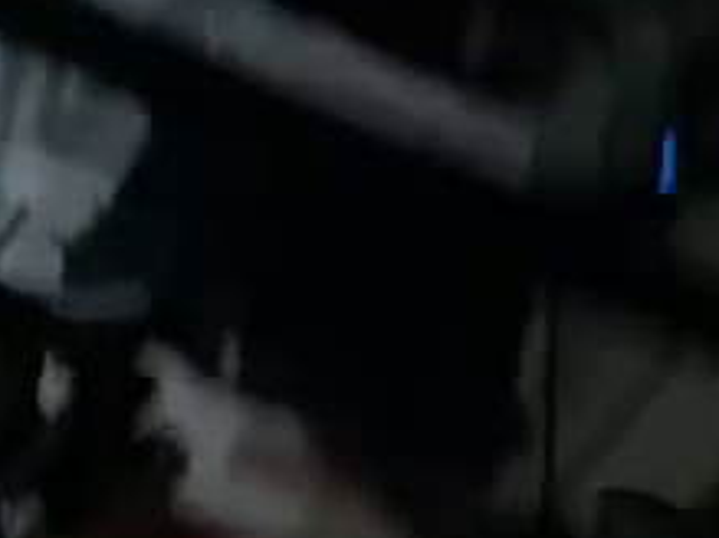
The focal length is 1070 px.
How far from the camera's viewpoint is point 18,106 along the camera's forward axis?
400.5 centimetres

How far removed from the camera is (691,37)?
1013mm

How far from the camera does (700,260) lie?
25.47 inches

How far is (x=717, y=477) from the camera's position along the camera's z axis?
30.51 inches

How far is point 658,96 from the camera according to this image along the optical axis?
104.2 centimetres

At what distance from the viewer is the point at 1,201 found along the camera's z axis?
416.2 centimetres
